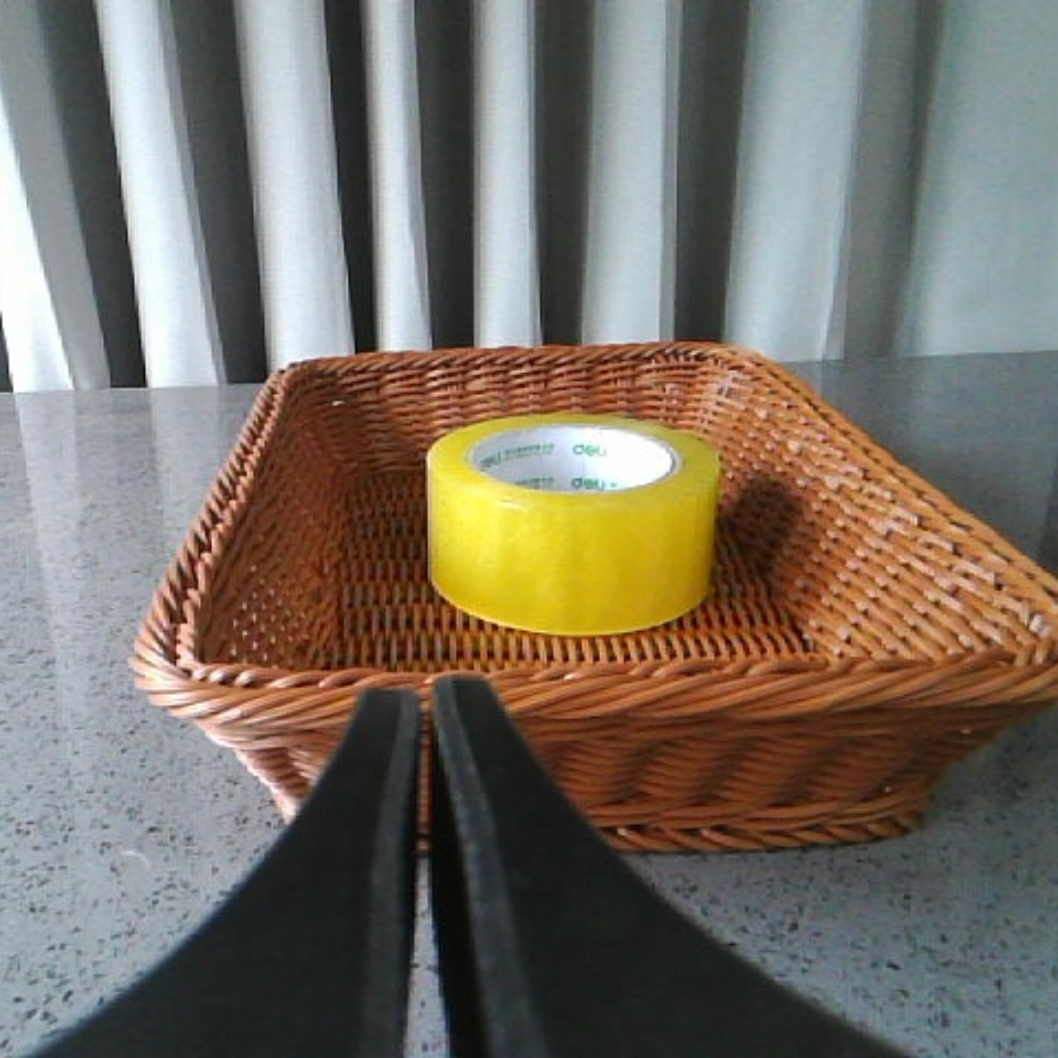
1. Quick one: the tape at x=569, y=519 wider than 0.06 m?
yes
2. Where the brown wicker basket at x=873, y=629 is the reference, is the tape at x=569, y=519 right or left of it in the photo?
left
